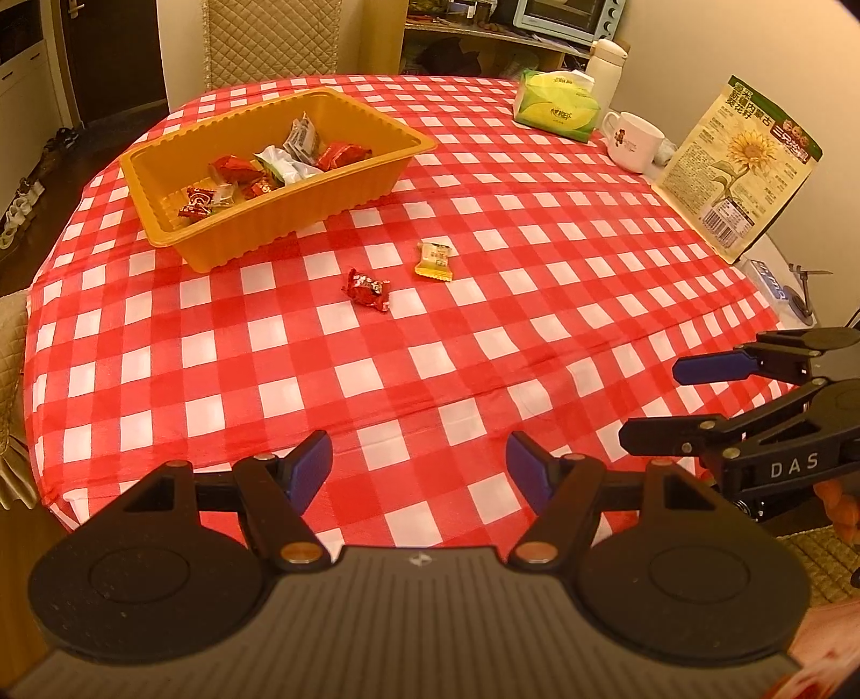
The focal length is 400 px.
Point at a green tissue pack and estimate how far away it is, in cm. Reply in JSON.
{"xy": [559, 108], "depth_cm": 55.0}
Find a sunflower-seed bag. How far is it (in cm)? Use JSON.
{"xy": [736, 166], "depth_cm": 42.2}
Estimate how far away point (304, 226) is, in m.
0.352
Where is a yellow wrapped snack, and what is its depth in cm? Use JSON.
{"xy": [434, 260], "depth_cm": 34.0}
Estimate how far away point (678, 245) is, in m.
0.462
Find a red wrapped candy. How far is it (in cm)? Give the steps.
Location: (367, 289)
Edges: (346, 282), (389, 301)
Span in the image = sqrt((389 - 346)^2 + (301 - 282)^2) = 47 px
Physical span ≈ 3.7 cm
Depth = focal length * physical span / span in the image = 400 * 3.7 / 47 = 31.5 cm
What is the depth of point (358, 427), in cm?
25.2
